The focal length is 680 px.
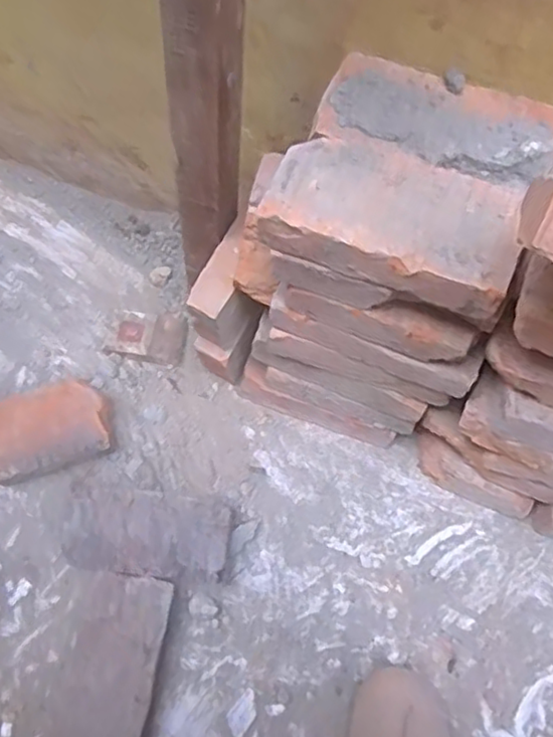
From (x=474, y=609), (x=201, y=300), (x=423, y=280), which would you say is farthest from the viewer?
(x=474, y=609)

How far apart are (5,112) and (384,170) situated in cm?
60.7

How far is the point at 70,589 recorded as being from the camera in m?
0.71

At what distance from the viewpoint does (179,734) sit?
661 millimetres

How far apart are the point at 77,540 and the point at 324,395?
0.992ft

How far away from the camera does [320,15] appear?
22.05 inches

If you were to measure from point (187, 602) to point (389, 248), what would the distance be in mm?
421

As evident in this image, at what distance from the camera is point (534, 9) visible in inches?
19.20

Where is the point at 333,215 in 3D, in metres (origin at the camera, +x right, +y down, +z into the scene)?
(0.041, -0.112, 0.499)

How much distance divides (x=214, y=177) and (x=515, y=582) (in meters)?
0.53

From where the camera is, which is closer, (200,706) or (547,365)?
(547,365)

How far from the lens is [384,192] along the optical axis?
19.95 inches

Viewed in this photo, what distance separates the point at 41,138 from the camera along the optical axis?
886 millimetres

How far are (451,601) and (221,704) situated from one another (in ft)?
0.87

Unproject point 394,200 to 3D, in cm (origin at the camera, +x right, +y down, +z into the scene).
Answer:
(8.6, -12.4, 50.4)

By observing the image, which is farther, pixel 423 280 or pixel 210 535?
pixel 210 535

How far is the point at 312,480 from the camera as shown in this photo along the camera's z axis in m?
0.78

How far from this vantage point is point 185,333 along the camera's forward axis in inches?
32.80

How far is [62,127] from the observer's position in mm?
841

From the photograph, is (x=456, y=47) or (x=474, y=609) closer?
(x=456, y=47)

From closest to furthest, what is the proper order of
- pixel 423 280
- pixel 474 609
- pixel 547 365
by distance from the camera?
pixel 423 280 → pixel 547 365 → pixel 474 609

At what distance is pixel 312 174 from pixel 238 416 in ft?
1.19

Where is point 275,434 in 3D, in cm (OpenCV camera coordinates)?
(-0.2, 7.8, 80.0)
